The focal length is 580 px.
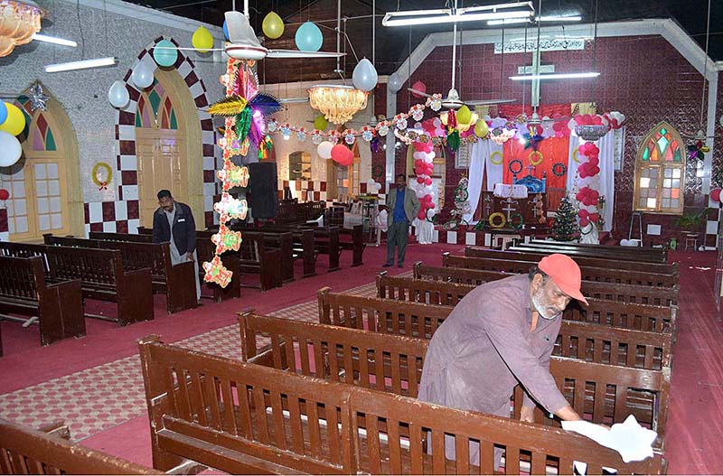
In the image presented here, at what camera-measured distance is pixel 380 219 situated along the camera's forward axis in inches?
549

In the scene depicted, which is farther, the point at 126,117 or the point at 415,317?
the point at 126,117

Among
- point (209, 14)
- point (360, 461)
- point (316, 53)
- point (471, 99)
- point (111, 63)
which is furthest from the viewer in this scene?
point (471, 99)

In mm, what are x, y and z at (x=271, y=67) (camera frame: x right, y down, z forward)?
(-2742, -5208, 17688)

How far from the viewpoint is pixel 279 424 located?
2.61 m

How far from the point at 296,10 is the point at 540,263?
13.9m

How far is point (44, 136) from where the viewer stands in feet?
32.3

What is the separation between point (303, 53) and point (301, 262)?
706 centimetres

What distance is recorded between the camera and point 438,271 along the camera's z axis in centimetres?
559

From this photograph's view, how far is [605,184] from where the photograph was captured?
13625 millimetres

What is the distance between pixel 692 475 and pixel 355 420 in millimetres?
2288

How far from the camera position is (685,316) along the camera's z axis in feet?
24.0

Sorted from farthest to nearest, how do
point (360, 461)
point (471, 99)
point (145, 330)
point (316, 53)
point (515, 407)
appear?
1. point (471, 99)
2. point (145, 330)
3. point (316, 53)
4. point (515, 407)
5. point (360, 461)

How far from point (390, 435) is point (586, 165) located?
11737 millimetres

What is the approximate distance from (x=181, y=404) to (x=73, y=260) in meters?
4.64

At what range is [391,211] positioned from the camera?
34.1 ft

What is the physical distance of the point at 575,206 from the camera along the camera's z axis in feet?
43.1

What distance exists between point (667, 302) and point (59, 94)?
369 inches

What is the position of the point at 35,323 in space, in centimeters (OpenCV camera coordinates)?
(-363, 96, 647)

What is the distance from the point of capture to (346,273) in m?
10.1

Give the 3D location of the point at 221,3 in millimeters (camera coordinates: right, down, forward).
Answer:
(-3109, -5231, 12914)

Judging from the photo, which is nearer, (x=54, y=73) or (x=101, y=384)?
(x=101, y=384)

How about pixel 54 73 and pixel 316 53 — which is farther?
pixel 54 73
